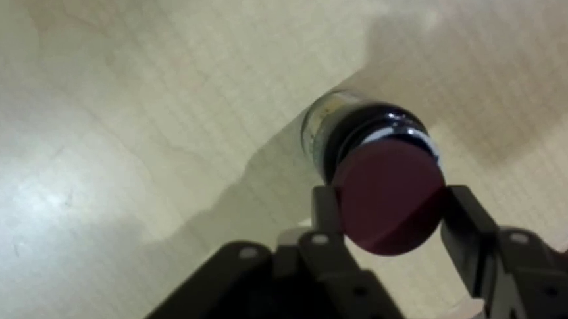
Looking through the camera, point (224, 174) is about 257 millimeters away.
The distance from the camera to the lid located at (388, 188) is 165 millimeters.
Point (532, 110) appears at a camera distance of 265 millimeters.
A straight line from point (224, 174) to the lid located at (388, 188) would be 115 millimeters long.
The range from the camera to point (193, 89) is 246 millimeters.
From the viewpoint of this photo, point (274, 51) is 245 millimeters away.
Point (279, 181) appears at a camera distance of 261 millimeters.
